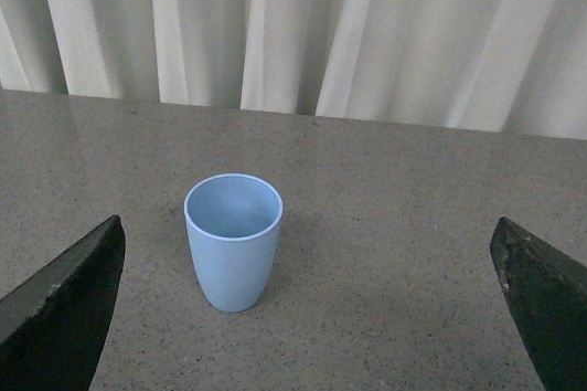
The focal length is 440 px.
From the lens, the cup is about 39.3 centimeters away.
Edge to edge, the cup spans 6.5 centimeters.
At full length, the cup measures close to 11.6 centimeters.
